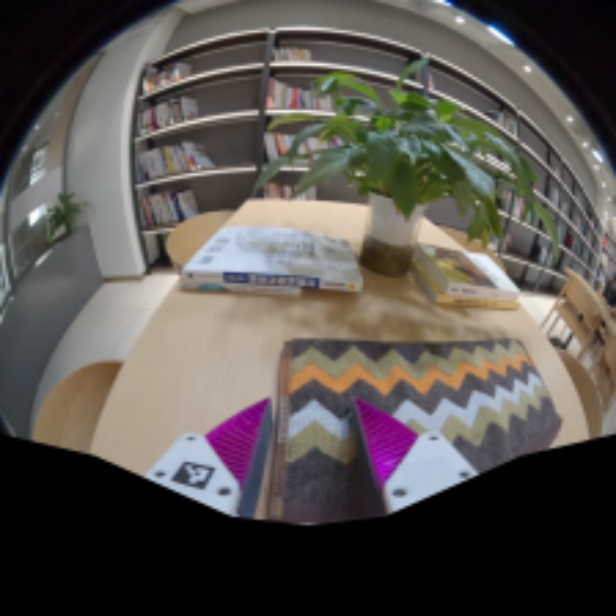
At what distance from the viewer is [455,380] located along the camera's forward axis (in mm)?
205

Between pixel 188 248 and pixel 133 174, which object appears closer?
pixel 188 248

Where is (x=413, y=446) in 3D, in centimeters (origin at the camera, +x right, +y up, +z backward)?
(4.8, -6.4, -8.9)

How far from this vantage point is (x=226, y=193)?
173.0 cm

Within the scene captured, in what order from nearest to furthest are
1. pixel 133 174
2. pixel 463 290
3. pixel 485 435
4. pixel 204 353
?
pixel 485 435, pixel 204 353, pixel 463 290, pixel 133 174

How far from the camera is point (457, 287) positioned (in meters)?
0.32

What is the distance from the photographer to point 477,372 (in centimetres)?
21.1

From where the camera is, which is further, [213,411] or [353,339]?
[353,339]

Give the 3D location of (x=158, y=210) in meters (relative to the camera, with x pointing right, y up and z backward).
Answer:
(-1.245, 0.802, -1.585)

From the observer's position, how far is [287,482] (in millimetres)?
131

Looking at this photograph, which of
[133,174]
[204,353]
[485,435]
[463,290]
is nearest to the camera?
[485,435]

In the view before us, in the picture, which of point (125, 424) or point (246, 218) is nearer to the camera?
point (125, 424)

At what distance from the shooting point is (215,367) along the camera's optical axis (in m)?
0.23

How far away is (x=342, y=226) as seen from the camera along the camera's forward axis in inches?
23.86

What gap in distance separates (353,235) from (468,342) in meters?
0.39

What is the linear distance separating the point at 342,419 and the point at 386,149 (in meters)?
0.26

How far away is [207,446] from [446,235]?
0.82 metres

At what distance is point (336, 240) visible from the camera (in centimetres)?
43.0

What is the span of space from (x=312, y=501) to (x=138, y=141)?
2.16 metres

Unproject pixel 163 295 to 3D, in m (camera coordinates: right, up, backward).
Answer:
(-1.101, 0.088, -1.593)

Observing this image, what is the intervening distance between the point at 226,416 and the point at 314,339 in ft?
0.39

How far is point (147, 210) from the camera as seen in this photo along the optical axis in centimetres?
157.2

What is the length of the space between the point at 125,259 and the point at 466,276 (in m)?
2.30
